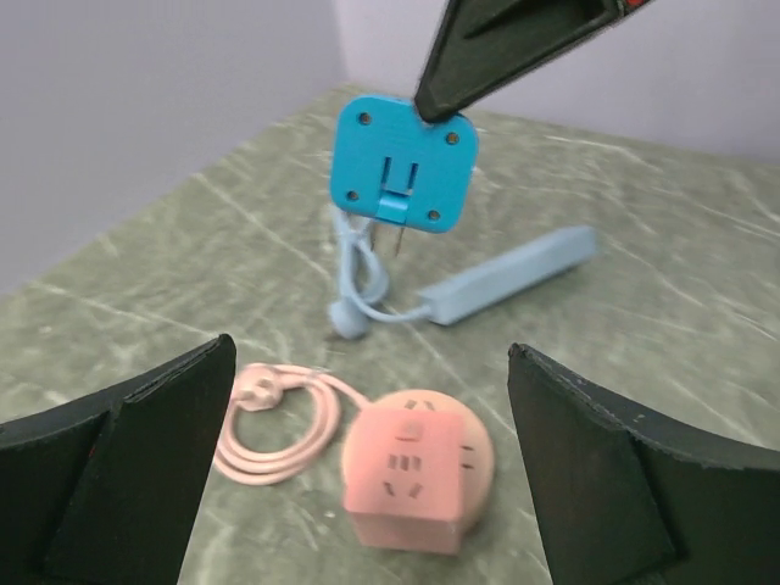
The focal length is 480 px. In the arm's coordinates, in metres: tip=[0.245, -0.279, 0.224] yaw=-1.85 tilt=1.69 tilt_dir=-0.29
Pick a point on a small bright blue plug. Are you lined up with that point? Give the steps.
Small bright blue plug: at (402, 170)
Spot straight below the gripper: (400, 513)
Error right in the picture ≈ 0.012 m
Error up in the picture ≈ 0.100 m
Picture right, in the arm's axes = (cos(yaw), sin(yaw)) = (cos(-1.85), sin(-1.85)) = (-0.276, -0.961)
Picture up, in the arm's axes = (-sin(yaw), cos(yaw)) = (0.961, -0.276)
Move = error right × picture right + error up × picture up = 0.012 × (-0.276, -0.961) + 0.100 × (0.961, -0.276) = (0.093, -0.039) m
Target = tip + move = (0.245, -0.279) + (0.093, -0.039) = (0.338, -0.318) m
Length of the move = √(0.093² + (-0.039)²) = 0.101 m
Lined up (within 0.02 m)? 0.101 ≥ 0.02, so no
